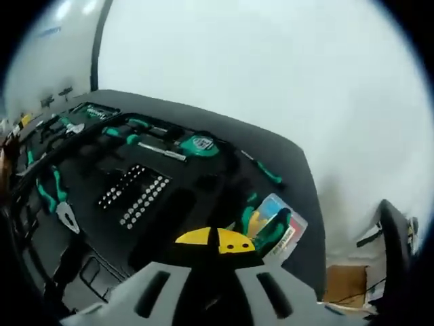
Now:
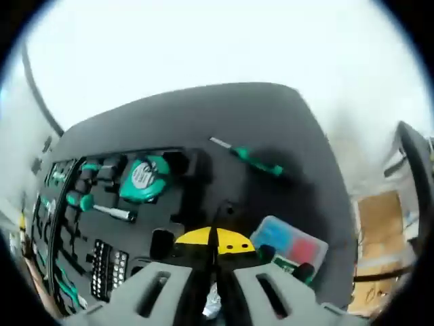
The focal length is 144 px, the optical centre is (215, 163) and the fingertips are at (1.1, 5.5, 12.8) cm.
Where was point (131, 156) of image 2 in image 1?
[188, 132]
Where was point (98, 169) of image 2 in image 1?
[151, 127]
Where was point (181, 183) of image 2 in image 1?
[228, 158]
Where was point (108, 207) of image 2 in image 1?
[161, 149]
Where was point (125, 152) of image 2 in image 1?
[182, 127]
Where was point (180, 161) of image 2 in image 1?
[228, 148]
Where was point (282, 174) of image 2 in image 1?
[281, 182]
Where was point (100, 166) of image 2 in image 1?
[153, 126]
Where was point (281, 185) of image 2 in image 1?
[277, 188]
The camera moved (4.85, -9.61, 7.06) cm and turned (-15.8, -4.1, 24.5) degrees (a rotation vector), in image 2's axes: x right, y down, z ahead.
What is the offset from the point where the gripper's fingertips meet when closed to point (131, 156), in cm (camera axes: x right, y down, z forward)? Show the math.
In image 1: (188, 132)
Lens distortion: noticeable, but triangulation still works here
Corrected for the turn = (188, 132) rotated by (15.8, 4.1, -24.5) degrees = (176, 102)
Disparity in y = 102 - 156 = -54 px
Pixels from centre = 102 - 163 = -61 px
Depth = (focal length * move down - pixels from centre * move ahead) / disparity = (144 * (-9.61) - (-61) * 7.06) / (-54) = (-1383.84 - (-430.66)) / (-54) = -953.18 / (-54) = 17.7 cm
Right of the camera ≈ -11.7 cm
Down from the camera ≈ -1.0 cm
From the fingertips = (right, down, depth) - fingertips = (-11.7, -1.0, 17.7) - (1.1, 5.5, 12.8) = (-12.8, -6.5, 4.9) cm
Between the fingers? no
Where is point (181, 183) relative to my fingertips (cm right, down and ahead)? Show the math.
In image 1: (228, 158)
Lens distortion: small
Corrected for the turn = (228, 158) rotated by (15.8, 4.1, -24.5) degrees = (227, 110)
Disparity in y = 110 - 183 = -73 px
Pixels from centre = 110 - 163 = -53 px
Depth = (focal length * move down - pixels from centre * move ahead) / disparity = (144 * (-9.61) - (-53) * 7.06) / (-73) = (-1383.84 - (-374.18)) / (-73) = -1009.66 / (-73) = 13.8 cm
Right of the camera = (x - centre x) * depth / focal length = (181 - 215) * 13.8 / 144 = -3.3 cm
Down from the camera = (y - centre y) * depth / focal length = (183 - 163) * 13.8 / 144 = 1.9 cm
From the fingertips = (right, down, depth) - fingertips = (-3.3, 1.9, 13.8) - (1.1, 5.5, 12.8) = (-4.4, -3.6, 1.0) cm
Between the fingers? no
